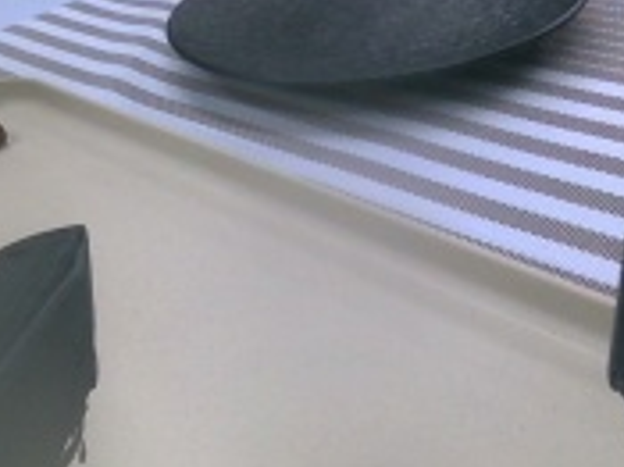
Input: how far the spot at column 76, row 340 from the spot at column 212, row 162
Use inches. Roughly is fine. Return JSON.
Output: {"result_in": 8}
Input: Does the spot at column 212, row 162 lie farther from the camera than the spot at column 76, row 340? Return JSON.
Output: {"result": true}
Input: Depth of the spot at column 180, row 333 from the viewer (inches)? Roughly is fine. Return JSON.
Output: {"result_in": 9}
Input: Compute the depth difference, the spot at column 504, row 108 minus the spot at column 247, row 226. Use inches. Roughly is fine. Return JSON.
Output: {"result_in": 2}
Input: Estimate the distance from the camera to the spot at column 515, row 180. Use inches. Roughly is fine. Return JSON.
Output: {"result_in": 11}
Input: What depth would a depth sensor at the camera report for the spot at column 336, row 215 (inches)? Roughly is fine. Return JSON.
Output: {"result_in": 10}
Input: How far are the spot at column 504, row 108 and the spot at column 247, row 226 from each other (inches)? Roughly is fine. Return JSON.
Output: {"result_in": 5}
